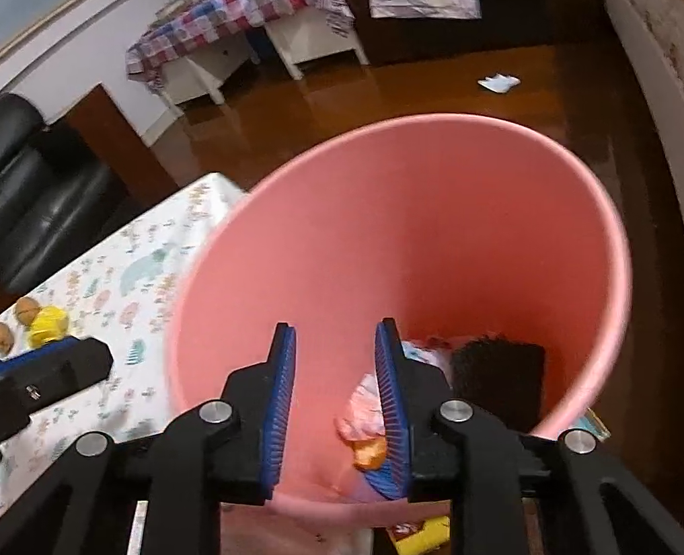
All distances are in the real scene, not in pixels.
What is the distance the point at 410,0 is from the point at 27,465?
4.786 feet

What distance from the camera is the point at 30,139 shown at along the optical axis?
4.256ft

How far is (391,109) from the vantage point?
1.27 metres

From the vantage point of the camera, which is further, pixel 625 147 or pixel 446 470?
pixel 625 147

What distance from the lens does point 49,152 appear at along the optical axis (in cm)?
125.7

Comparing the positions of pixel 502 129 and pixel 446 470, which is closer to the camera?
pixel 446 470

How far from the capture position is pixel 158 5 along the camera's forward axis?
188.8 cm

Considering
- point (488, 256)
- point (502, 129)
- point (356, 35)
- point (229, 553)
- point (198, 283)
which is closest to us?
point (229, 553)

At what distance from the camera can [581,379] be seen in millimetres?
113

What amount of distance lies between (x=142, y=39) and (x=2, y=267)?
1460 mm

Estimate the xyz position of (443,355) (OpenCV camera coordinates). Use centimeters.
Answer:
(8.3, 6.5, 33.0)

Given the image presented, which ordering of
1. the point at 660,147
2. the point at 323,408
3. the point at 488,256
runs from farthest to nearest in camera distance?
the point at 660,147, the point at 323,408, the point at 488,256

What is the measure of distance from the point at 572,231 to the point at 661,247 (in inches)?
25.73

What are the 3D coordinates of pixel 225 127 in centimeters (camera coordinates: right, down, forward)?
(-53.4, -67.6, 175.7)

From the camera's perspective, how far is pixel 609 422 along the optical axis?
0.51m

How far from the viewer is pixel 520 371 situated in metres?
0.27

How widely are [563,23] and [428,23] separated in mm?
475

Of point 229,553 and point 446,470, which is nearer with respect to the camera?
point 446,470

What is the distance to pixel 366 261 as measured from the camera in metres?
0.31

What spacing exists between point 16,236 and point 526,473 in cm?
157.4

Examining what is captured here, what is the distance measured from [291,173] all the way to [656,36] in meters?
0.74

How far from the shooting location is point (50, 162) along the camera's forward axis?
51.63 inches

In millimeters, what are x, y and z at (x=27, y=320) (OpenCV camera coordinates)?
(-340, 59, 356)
